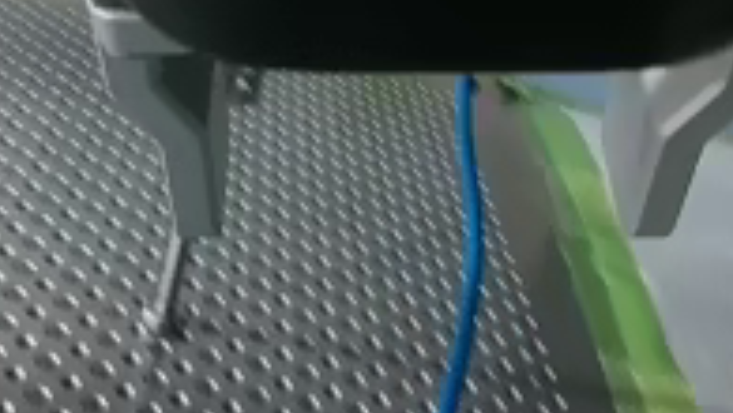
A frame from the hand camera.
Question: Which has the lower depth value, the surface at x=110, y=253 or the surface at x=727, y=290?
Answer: the surface at x=110, y=253

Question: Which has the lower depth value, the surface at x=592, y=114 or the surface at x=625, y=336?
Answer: the surface at x=625, y=336

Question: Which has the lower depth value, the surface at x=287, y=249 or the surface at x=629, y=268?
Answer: the surface at x=287, y=249

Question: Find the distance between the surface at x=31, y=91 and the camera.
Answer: 62.0 centimeters

